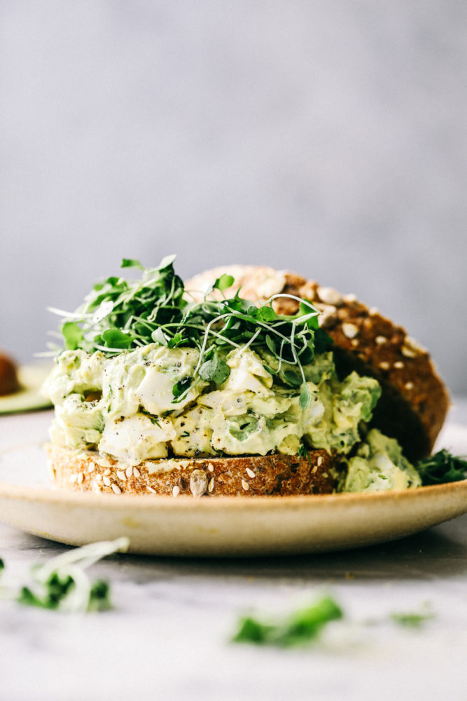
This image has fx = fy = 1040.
Prompt: Is the sandwich at pixel (238, 390) the larger one, or is the toasted bread slice at pixel (195, 473)? Answer in a sentence.
Response: If the sandwich at pixel (238, 390) and the toasted bread slice at pixel (195, 473) were placed side by side, the bigger would be the sandwich.

Prompt: How much is the distance from the toasted bread slice at pixel (195, 473) to the bread top half at pixel (358, 349)? Answer in a sentence.
Response: The straight-line distance between the toasted bread slice at pixel (195, 473) and the bread top half at pixel (358, 349) is 9.0 centimeters.

Prompt: Compare the depth of the bread top half and the sandwich at pixel (238, 390); which is closer to the camera? Answer in a sentence.
Response: Comparing how far the bread top half and the sandwich at pixel (238, 390) are from the camera, the nearer is the sandwich.

